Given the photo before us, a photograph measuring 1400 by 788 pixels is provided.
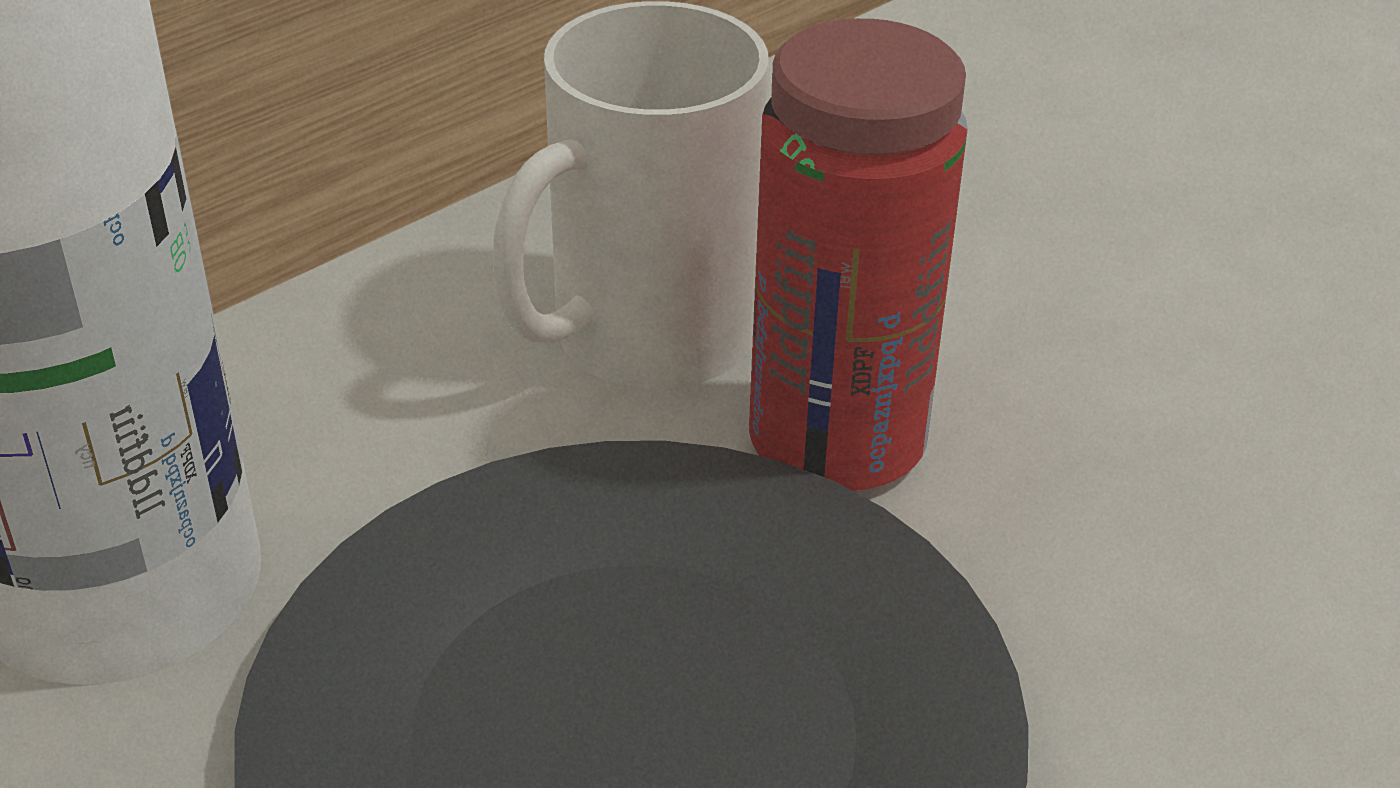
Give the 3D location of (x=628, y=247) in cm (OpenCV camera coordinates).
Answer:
(-2.4, -4.9, 59.8)

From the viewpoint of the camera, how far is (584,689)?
527mm

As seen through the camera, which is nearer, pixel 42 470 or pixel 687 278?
pixel 42 470

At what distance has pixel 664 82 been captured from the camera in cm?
63.7

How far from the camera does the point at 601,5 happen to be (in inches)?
85.20

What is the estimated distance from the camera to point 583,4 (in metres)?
2.17

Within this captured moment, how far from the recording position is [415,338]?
0.66m

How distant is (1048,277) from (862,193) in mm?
197

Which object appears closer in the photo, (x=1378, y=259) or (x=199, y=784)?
(x=199, y=784)

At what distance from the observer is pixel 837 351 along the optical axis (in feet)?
1.81

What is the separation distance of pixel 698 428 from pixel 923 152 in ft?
0.49

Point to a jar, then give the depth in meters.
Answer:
[854,247], 0.526 meters

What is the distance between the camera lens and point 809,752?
51.1 centimetres

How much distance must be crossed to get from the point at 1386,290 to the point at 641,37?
300mm

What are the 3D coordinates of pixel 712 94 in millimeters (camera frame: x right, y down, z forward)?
(4, -105, 633)

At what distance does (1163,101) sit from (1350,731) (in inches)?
13.73

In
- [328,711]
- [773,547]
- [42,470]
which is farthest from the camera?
[773,547]

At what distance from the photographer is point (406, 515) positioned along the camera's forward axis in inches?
22.32
